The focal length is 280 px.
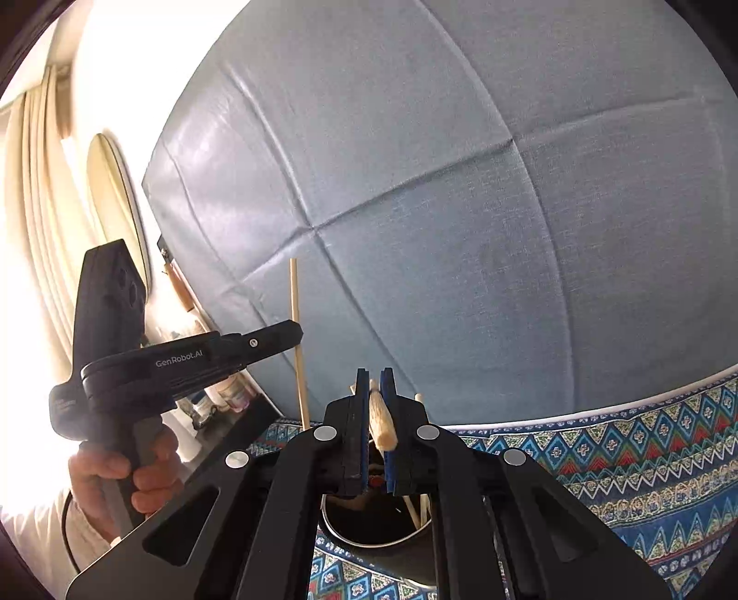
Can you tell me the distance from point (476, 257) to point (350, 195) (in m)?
0.126

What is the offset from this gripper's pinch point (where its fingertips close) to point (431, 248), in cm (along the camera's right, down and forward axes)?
(5.4, -8.8, 11.1)

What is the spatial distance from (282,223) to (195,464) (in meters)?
0.521

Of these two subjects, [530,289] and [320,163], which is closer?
[530,289]

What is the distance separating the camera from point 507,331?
248 millimetres

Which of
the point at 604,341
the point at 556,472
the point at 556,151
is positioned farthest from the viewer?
the point at 556,472

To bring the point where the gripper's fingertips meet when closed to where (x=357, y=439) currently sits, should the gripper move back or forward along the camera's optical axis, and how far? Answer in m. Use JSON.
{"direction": "back", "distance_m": 0.052}

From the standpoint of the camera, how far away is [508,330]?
0.247m

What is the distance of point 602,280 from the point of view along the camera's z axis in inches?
7.03

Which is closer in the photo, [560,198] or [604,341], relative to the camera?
[560,198]

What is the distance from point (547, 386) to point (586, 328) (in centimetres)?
8.6

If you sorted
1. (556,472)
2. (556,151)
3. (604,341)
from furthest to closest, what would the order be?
(556,472), (604,341), (556,151)

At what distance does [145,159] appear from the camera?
0.372m

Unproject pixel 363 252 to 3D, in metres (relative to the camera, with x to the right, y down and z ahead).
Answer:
(-0.005, -0.053, 0.273)

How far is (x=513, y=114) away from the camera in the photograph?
15.1 cm

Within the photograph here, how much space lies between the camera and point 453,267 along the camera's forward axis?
240mm

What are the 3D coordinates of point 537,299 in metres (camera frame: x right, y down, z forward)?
(0.148, -0.006, 0.218)

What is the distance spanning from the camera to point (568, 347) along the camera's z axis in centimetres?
22.4

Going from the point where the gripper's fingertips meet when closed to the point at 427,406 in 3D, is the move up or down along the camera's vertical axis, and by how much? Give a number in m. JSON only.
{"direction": "down", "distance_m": 0.100}

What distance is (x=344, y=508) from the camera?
0.176m

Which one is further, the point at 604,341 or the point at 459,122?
the point at 604,341

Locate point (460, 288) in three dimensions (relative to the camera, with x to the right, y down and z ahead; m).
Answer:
(0.083, -0.017, 0.248)

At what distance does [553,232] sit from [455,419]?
0.275 metres

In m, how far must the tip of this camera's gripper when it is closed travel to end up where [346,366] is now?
0.264

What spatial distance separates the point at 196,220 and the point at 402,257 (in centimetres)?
34.5

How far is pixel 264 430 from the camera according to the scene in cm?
57.7

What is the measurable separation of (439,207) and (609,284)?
165 mm
